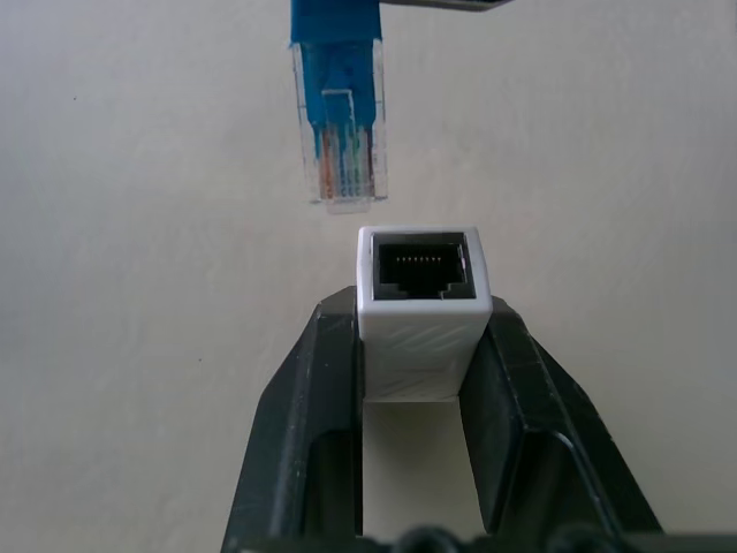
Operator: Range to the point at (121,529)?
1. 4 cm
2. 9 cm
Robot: 2
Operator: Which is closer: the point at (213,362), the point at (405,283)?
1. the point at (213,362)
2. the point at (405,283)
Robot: 2
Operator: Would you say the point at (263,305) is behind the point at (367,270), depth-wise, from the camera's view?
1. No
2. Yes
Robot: 2
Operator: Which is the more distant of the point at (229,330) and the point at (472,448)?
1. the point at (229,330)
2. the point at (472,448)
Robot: 1
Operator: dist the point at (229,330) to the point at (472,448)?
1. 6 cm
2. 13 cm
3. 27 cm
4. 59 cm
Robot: 1
